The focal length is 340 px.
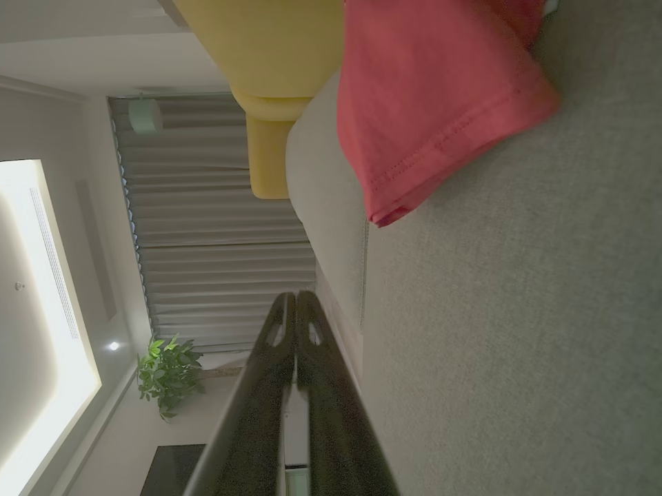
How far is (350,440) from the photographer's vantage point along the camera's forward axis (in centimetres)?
5.6

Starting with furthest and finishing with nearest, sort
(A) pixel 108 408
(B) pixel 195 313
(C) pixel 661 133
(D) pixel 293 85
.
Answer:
1. (B) pixel 195 313
2. (A) pixel 108 408
3. (D) pixel 293 85
4. (C) pixel 661 133

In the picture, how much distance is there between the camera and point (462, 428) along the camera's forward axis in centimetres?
20.4

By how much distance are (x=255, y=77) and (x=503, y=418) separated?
109.7 centimetres

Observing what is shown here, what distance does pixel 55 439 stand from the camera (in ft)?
8.33

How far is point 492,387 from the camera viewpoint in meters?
0.18

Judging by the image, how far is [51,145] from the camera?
2717mm

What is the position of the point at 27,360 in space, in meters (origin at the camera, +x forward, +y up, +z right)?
(2.333, -0.884, -2.396)

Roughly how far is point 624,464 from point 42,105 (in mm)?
3750

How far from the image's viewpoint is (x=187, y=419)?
3.07 m

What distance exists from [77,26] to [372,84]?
6.478ft

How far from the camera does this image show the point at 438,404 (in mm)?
230

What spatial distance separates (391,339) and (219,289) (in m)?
3.92

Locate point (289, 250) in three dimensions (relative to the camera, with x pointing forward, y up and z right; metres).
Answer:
(3.945, -0.029, -0.490)

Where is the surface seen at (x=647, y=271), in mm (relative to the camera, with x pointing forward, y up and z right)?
(113, -7, 99)

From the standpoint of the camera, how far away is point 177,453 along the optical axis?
261.7 centimetres

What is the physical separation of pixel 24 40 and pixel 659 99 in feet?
7.28

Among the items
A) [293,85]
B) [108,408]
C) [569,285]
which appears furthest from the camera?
[108,408]

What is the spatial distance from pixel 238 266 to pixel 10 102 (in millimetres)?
2455

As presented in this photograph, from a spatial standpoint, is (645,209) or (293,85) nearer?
(645,209)

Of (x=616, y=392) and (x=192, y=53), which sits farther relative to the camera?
(x=192, y=53)

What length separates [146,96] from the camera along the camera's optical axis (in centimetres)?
309.5
